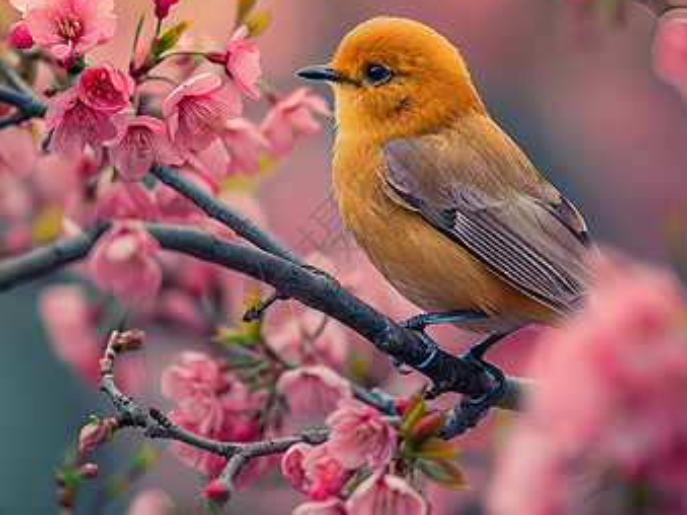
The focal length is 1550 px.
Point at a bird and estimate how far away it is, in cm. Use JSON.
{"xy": [444, 191], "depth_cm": 41.3}
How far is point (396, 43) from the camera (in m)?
0.42
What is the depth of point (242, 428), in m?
0.37
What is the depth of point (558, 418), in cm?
23.9
